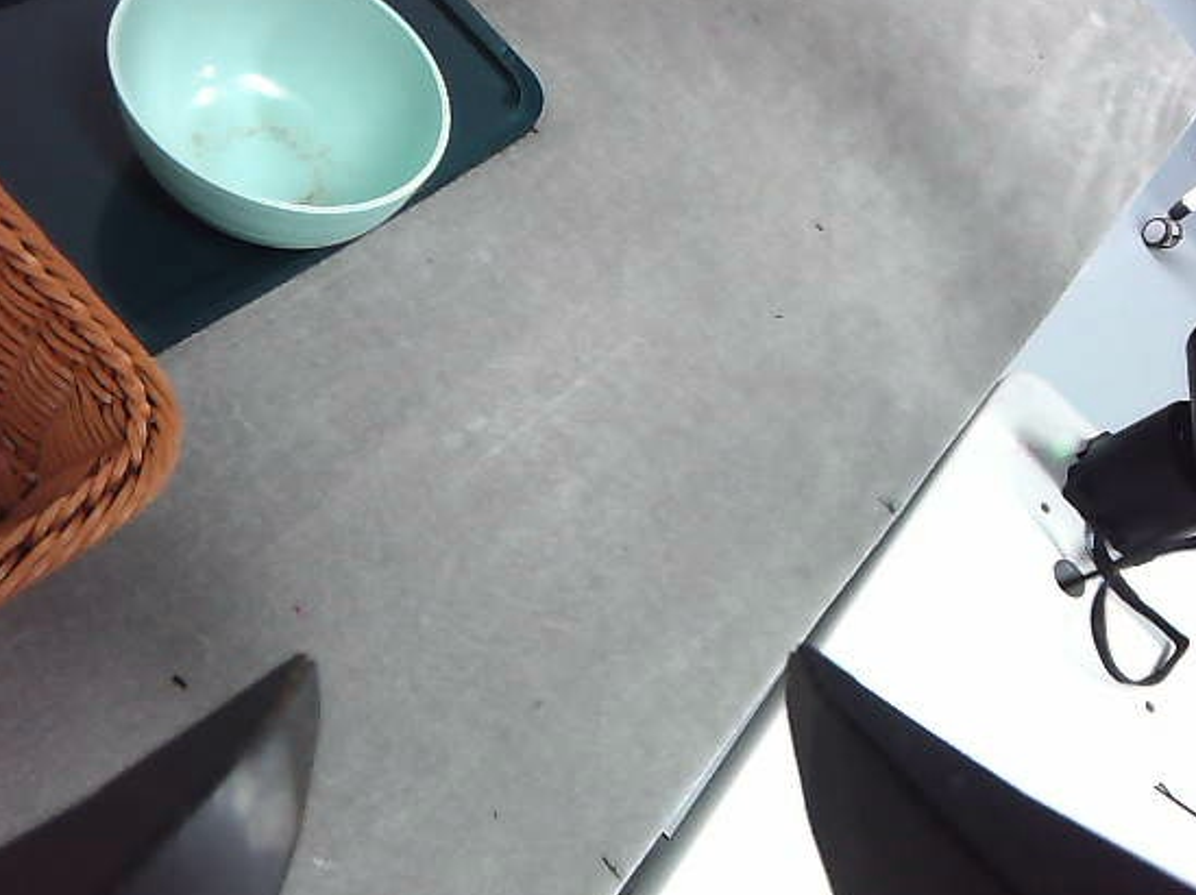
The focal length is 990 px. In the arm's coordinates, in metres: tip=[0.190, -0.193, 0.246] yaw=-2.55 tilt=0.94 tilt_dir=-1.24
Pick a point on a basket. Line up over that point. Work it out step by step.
Basket: at (25, 419)
Where the gripper would land: (313, 891)
Offset right in the picture ~ -0.109 m
Offset up in the picture ~ 0.128 m
Picture right, in the arm's axes = (cos(yaw), sin(yaw)) = (cos(-2.55), sin(-2.55)) = (-0.830, -0.558)
Picture up, in the arm's axes = (-sin(yaw), cos(yaw)) = (0.558, -0.830)
Move = offset right * picture right + offset up * picture up = -0.109 * (-0.830, -0.558) + 0.128 * (0.558, -0.830) = (0.162, -0.045) m
Goal = tip + move = (0.190, -0.193) + (0.162, -0.045) = (0.352, -0.238) m
Length of the move = sqrt(0.162**2 + (-0.045)**2) = 0.168 m
Lined up before the move (within 0.02 m)? 0.168 >= 0.02, so no
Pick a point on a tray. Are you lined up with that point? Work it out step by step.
Tray: at (5, 48)
Where the gripper would land: (313, 891)
Offset right in the picture ~ -0.157 m
Offset up in the picture ~ 0.290 m
Picture right, in the arm's axes = (cos(yaw), sin(yaw)) = (cos(-2.55), sin(-2.55)) = (-0.830, -0.558)
Picture up, in the arm's axes = (-sin(yaw), cos(yaw)) = (0.558, -0.830)
Move = offset right * picture right + offset up * picture up = -0.157 * (-0.830, -0.558) + 0.290 * (0.558, -0.830) = (0.292, -0.153) m
Goal = tip + move = (0.190, -0.193) + (0.292, -0.153) = (0.482, -0.346) m
Length of the move = sqrt(0.292**2 + (-0.153)**2) = 0.330 m
Lined up (within 0.02 m)? 0.330 >= 0.02, so no
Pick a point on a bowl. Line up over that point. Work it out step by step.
Bowl: at (282, 101)
Where the gripper would land: (313, 891)
Offset right in the picture ~ -0.054 m
Offset up in the picture ~ 0.304 m
Picture right, in the arm's axes = (cos(yaw), sin(yaw)) = (cos(-2.55), sin(-2.55)) = (-0.830, -0.558)
Picture up, in the arm's axes = (-sin(yaw), cos(yaw)) = (0.558, -0.830)
Move = offset right * picture right + offset up * picture up = -0.054 * (-0.830, -0.558) + 0.304 * (0.558, -0.830) = (0.214, -0.222) m
Goal = tip + move = (0.190, -0.193) + (0.214, -0.222) = (0.404, -0.415) m
Length of the move = sqrt(0.214**2 + (-0.222)**2) = 0.308 m
Lined up before the move (within 0.02 m)? 0.308 >= 0.02, so no
